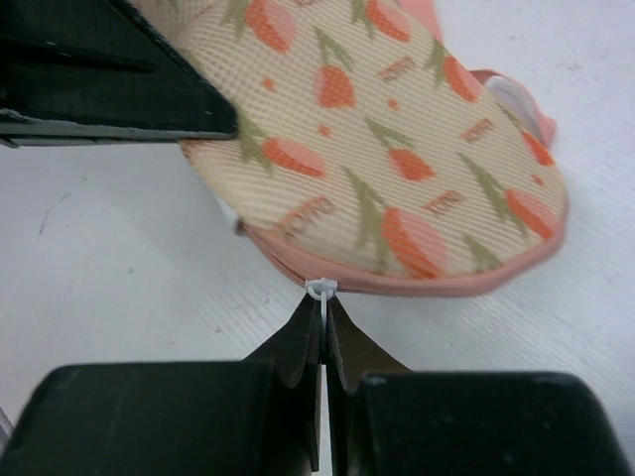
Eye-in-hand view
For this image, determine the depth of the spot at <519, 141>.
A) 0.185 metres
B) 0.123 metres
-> A
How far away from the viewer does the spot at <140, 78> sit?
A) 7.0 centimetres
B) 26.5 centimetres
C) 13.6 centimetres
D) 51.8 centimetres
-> C
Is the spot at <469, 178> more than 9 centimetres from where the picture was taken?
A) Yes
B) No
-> A
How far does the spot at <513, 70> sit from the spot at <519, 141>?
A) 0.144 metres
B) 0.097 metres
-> B
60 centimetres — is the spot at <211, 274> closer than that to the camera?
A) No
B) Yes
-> B
